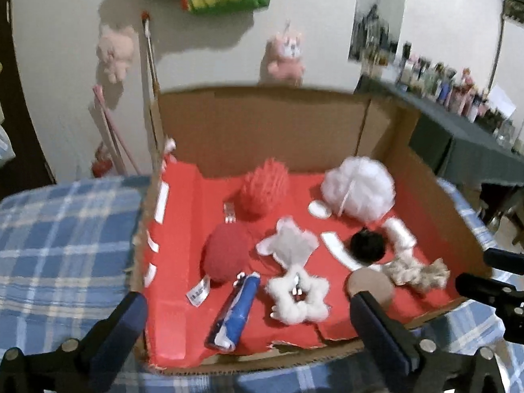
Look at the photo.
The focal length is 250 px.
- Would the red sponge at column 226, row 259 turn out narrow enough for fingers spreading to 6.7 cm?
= Yes.
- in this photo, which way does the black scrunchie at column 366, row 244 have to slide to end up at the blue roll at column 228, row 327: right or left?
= left
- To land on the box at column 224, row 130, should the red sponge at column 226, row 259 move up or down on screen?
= up
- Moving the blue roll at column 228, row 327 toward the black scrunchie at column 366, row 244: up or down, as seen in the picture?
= up
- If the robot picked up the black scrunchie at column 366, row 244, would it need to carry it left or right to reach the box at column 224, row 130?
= left
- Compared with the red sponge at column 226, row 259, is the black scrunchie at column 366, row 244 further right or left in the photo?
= right
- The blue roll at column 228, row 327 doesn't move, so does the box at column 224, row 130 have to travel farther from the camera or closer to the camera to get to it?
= closer
